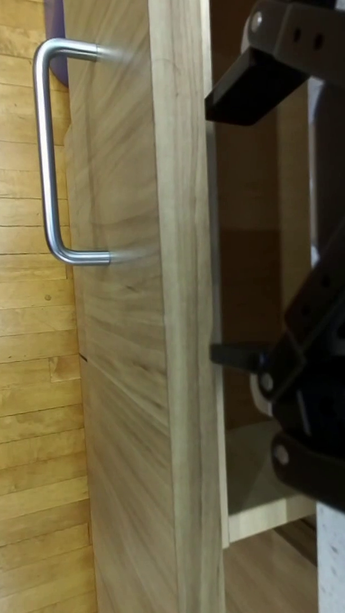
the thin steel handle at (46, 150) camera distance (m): 0.197
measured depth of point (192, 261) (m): 0.151
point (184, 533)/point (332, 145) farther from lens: point (184, 533)
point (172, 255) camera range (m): 0.147
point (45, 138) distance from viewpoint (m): 0.197
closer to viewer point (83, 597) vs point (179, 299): point (179, 299)
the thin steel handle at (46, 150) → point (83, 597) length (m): 1.108
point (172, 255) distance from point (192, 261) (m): 0.008
